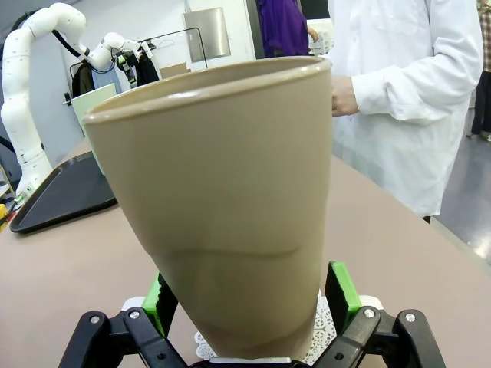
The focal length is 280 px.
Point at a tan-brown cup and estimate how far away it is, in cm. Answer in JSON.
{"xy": [213, 156], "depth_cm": 6.0}
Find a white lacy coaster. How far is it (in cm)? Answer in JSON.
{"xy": [324, 331], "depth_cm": 16.4}
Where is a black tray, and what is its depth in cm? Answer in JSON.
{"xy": [75, 191], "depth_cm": 43.9}
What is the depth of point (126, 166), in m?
0.063
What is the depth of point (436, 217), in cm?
147.0
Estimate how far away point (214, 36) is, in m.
3.681
